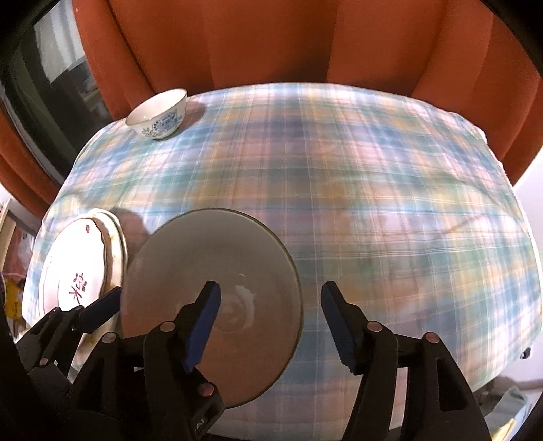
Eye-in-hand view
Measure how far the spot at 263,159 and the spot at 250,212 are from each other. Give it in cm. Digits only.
8.7
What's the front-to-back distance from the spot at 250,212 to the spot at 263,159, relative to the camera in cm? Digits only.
3.9
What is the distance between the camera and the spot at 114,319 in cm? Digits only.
14.7
